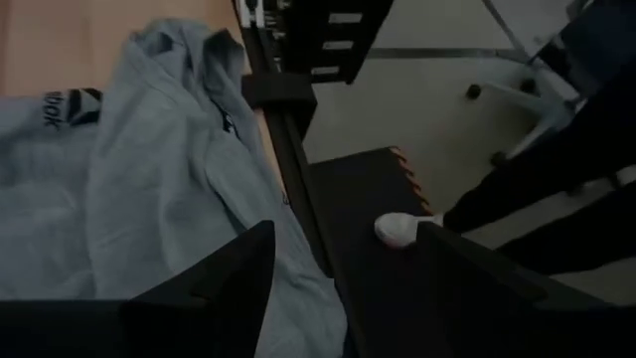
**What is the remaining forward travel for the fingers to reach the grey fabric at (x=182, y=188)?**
5.8 cm

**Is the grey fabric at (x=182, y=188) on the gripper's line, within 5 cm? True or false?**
false

